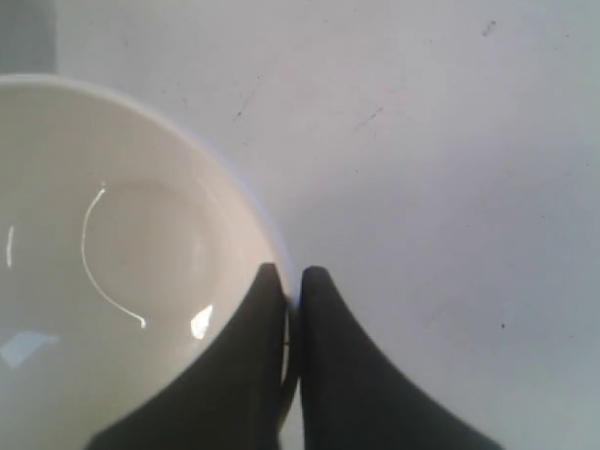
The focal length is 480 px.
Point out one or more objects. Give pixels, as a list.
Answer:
- clear plastic bowl (113, 273)

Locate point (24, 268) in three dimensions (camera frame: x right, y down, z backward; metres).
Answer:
(-0.087, 0.014, -0.153)

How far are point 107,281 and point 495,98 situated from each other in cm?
17.4

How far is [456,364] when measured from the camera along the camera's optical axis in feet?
0.688

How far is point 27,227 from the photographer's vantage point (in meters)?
0.150

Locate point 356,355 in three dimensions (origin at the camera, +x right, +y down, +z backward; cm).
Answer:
(1.1, 2.4, -9.0)

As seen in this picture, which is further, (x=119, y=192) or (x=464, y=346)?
(x=464, y=346)

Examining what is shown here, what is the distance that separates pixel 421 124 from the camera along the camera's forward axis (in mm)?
203

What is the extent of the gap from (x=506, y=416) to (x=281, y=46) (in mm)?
184

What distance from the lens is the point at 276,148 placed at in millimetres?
198

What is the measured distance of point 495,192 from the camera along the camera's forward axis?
0.209 m

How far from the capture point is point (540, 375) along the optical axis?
213 mm

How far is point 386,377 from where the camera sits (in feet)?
0.271

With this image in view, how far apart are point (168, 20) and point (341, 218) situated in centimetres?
10.7

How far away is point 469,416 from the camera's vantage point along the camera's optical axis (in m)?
0.212

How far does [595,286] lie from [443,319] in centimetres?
7.3

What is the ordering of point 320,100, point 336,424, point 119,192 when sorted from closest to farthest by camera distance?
point 336,424, point 119,192, point 320,100

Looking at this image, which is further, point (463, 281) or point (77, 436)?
point (463, 281)
